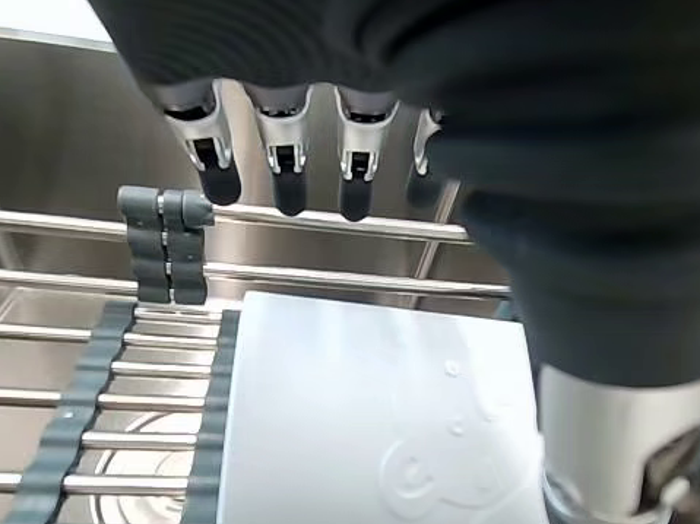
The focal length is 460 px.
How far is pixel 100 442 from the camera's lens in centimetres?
16.3

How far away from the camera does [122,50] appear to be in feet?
0.269

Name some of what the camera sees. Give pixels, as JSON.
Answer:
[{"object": "white cup", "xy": [373, 460]}, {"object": "silver-barred rack", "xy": [50, 434]}]

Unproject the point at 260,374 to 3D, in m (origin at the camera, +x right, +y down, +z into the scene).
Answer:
(-0.024, 0.030, 0.120)

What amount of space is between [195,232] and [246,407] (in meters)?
0.108

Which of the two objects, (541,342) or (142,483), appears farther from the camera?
(142,483)

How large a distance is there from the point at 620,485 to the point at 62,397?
18.5cm

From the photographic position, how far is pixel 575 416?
0.061m

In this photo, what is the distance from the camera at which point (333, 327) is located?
14.5 centimetres

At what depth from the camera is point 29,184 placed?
0.339m

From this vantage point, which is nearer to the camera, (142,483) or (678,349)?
(678,349)

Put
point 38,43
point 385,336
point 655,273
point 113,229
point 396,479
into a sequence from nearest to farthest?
point 655,273, point 396,479, point 385,336, point 113,229, point 38,43

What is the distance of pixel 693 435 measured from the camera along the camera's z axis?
5.8 centimetres

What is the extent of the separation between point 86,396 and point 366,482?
0.126 meters

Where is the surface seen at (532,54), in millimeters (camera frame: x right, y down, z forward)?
(18, -20, 47)

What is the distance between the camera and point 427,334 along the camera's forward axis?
0.150 m

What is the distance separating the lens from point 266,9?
0.066 metres
